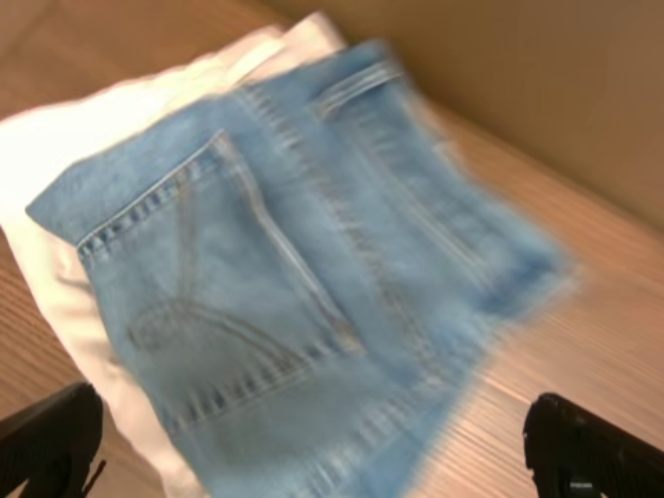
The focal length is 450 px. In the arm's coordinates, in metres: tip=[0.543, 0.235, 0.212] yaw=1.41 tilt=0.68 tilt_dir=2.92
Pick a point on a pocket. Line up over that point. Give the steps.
Pocket: at (224, 318)
Spot straight below the gripper: (300, 375)
Error right in the image ≈ -0.042 m
Error up in the image ≈ 0.030 m
Image right, in the arm's axes = (cos(yaw), sin(yaw)) = (cos(1.41), sin(1.41)) = (0.160, 0.987)
Image up, in the arm's axes = (-sin(yaw), cos(yaw)) = (-0.987, 0.160)
Move = error right · image right + error up · image up = -0.042 · (0.160, 0.987) + 0.030 · (-0.987, 0.160) = (-0.036, -0.037) m
Target = tip + move = (0.543, 0.235) + (-0.036, -0.037) = (0.507, 0.198) m
Distance to move = √((-0.036)² + (-0.037)²) = 0.052 m
Already lined up (within 0.02 m)? 0.052 ≥ 0.02, so no
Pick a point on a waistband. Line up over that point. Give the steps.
Waistband: at (104, 181)
Spot straight below the gripper: (300, 375)
Error right in the image ≈ -0.112 m
Error up in the image ≈ 0.102 m
Image right, in the arm's axes = (cos(yaw), sin(yaw)) = (cos(1.41), sin(1.41)) = (0.160, 0.987)
Image up, in the arm's axes = (-sin(yaw), cos(yaw)) = (-0.987, 0.160)
Move = error right · image right + error up · image up = -0.112 · (0.160, 0.987) + 0.102 · (-0.987, 0.160) = (-0.119, -0.094) m
Target = tip + move = (0.543, 0.235) + (-0.119, -0.094) = (0.424, 0.141) m
Distance to move = √((-0.119)² + (-0.094)²) = 0.152 m
Already lined up (within 0.02 m)? 0.152 ≥ 0.02, so no
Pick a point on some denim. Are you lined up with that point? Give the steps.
Denim: at (307, 262)
Spot straight below the gripper: (300, 375)
Error right in the image ≈ 0.002 m
Error up in the image ≈ 0.061 m
Image right, in the arm's axes = (cos(yaw), sin(yaw)) = (cos(1.41), sin(1.41)) = (0.160, 0.987)
Image up, in the arm's axes = (-sin(yaw), cos(yaw)) = (-0.987, 0.160)
Move = error right · image right + error up · image up = 0.002 · (0.160, 0.987) + 0.061 · (-0.987, 0.160) = (-0.060, 0.012) m
Target = tip + move = (0.543, 0.235) + (-0.060, 0.012) = (0.483, 0.247) m
Distance to move = √((-0.060)² + 0.012²) = 0.061 m
Lined up (within 0.02 m)? 0.061 ≥ 0.02, so no
